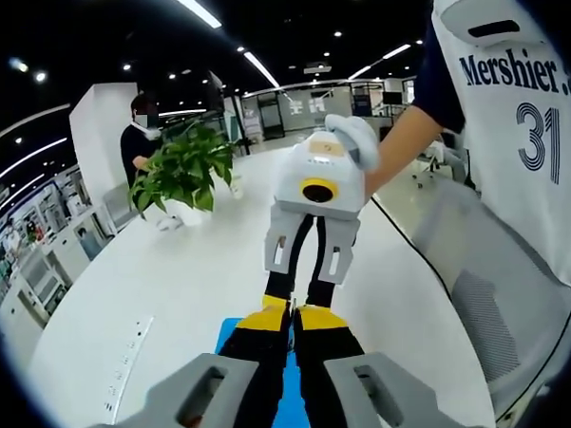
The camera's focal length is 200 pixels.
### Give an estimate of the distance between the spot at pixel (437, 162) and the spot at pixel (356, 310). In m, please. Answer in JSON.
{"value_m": 2.38}

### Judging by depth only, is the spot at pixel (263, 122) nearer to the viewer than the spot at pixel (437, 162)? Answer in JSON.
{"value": false}

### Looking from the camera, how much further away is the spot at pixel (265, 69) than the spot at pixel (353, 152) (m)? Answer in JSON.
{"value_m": 3.94}

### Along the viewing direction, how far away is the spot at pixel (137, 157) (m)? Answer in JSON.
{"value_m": 1.03}

